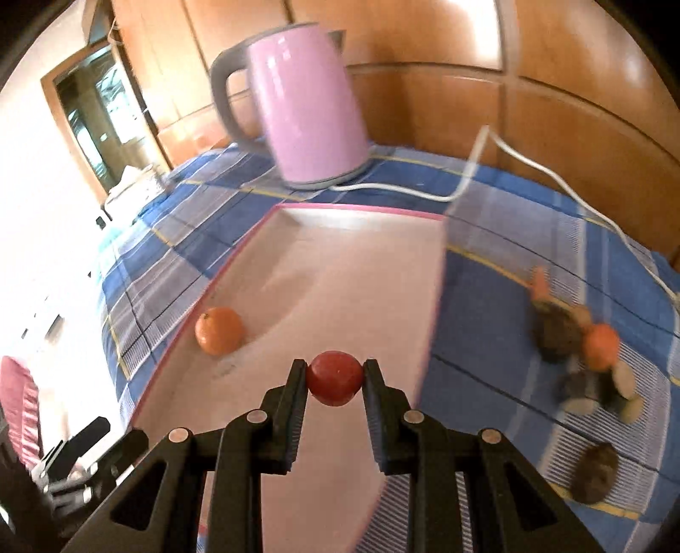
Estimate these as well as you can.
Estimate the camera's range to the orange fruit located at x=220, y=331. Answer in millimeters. approximately 180 mm
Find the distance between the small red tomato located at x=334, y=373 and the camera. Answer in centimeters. approximately 10.4 cm
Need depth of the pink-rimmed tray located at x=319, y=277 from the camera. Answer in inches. approximately 9.0 in
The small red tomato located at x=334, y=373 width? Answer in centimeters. approximately 2.3 cm
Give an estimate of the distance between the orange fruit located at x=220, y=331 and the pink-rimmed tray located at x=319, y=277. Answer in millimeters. approximately 96 mm
